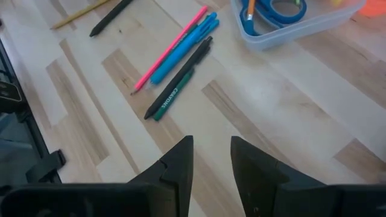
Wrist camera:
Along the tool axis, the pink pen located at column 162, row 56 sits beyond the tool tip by 19.6 cm.
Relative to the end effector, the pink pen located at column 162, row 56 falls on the left.
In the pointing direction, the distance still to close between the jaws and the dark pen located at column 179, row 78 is 16.8 cm.
